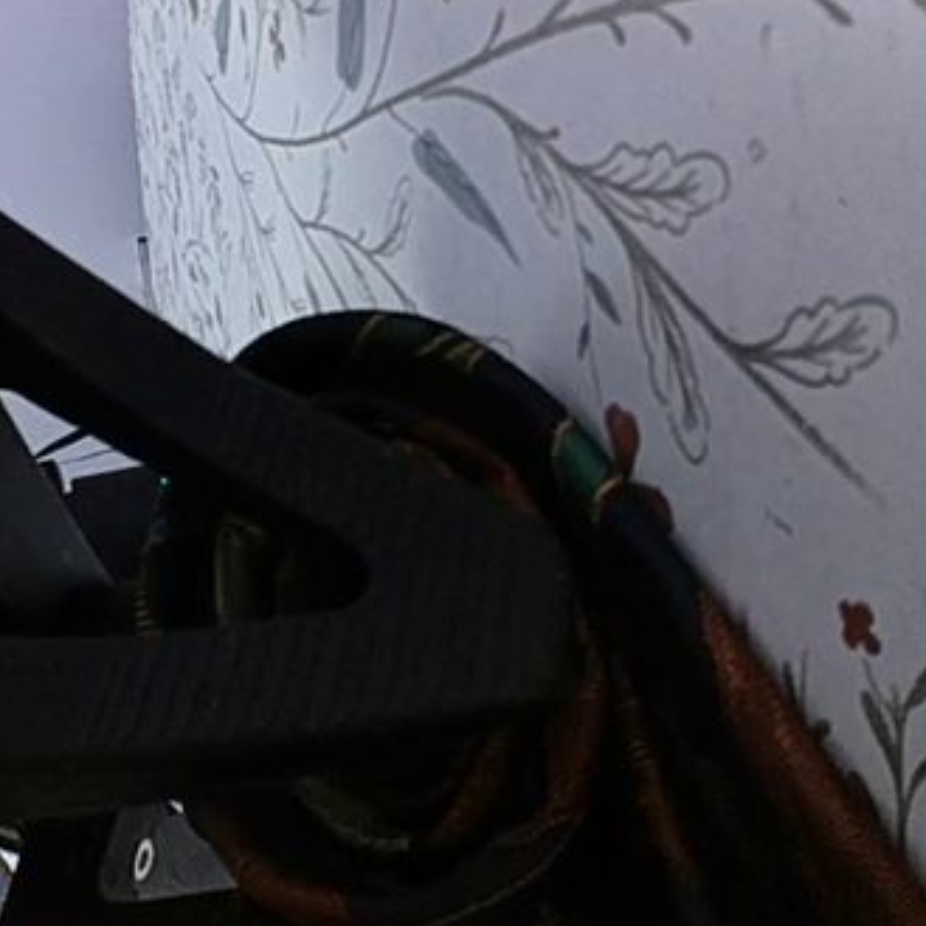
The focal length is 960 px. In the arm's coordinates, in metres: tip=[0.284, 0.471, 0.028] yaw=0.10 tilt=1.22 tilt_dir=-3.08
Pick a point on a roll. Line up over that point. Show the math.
Roll: pixel (468, 865)
Going straight down, the gripper lands at: (593, 767)
Error right in the picture ≈ 0.015 m, after correcting for the viewing angle (in raw pixels, the point is left of the landing spot)
Error up in the picture ≈ 0.014 m, after correcting for the viewing angle (in raw pixels, the point is below the landing spot)
Picture right, in the arm's axes = (cos(yaw), sin(yaw)) = (cos(0.10), sin(0.10)) = (0.995, 0.100)
Picture up, in the arm's axes = (-sin(yaw), cos(yaw)) = (-0.100, 0.995)
Move = error right × picture right + error up × picture up = 0.015 × (0.995, 0.100) + 0.014 × (-0.100, 0.995) = (0.014, 0.015) m
Goal = tip + move = (0.284, 0.471) + (0.014, 0.015) = (0.298, 0.486) m
Distance to move = √(0.014² + 0.015²) = 0.021 m
Already lined up (within 0.02 m)? 0.021 ≥ 0.02, so no
